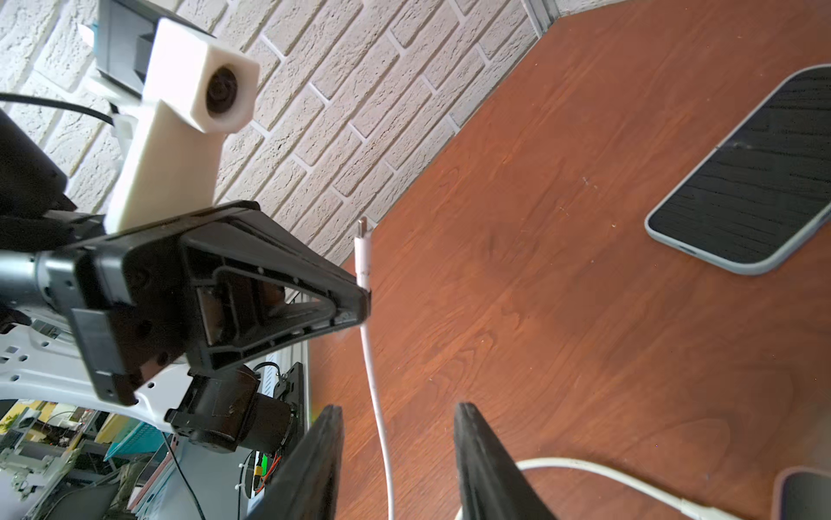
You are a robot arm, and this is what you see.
Relative to the gripper, where exactly is the phone at pixel (745, 221): left/right, above/below, ahead/behind?
Options: 22.4 cm to the left, 2.2 cm down, 11.8 cm forward | 22.4 cm to the right, 2.2 cm down, 11.8 cm forward | 22.4 cm to the right, 2.2 cm up, 11.8 cm forward | 22.4 cm to the left, 2.2 cm up, 11.8 cm forward
22.4 cm to the right, 2.2 cm up, 11.8 cm forward
